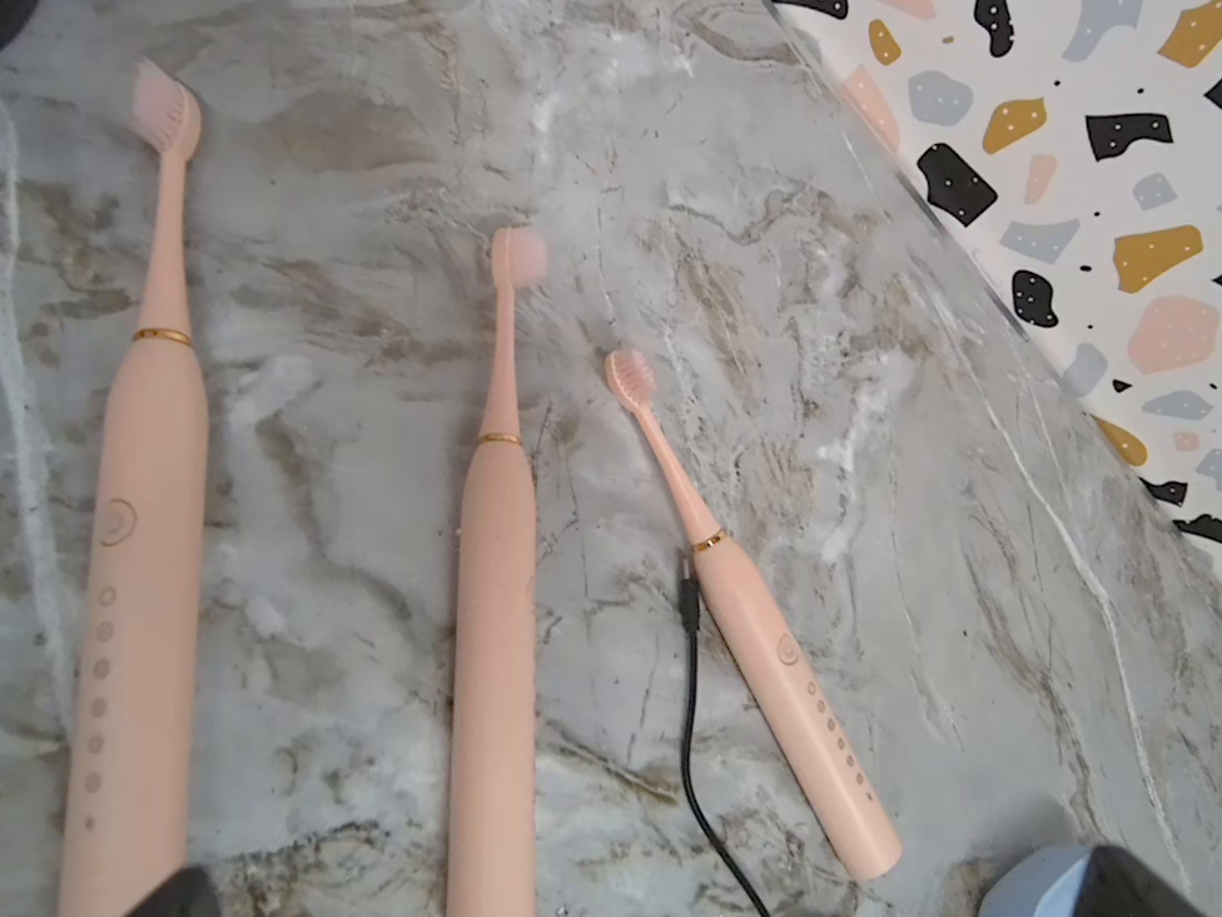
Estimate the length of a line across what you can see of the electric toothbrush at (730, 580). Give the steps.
Physical span: about 20.9 cm
Edge pixels: (612, 353), (882, 874)
Span in pixels = sqrt((882 - 612)^2 + (874 - 353)^2) = 587 px
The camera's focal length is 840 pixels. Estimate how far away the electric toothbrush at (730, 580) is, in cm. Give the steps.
Distance from the camera = focal length * physical span / span in pixels = 840 * 20.9 / 587 = 29.9 cm
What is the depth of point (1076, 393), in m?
0.62
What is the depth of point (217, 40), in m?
0.27
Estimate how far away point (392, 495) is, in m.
0.26
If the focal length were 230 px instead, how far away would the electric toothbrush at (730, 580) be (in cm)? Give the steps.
Distance from the camera = focal length * physical span / span in pixels = 230 * 20.9 / 587 = 8.2 cm
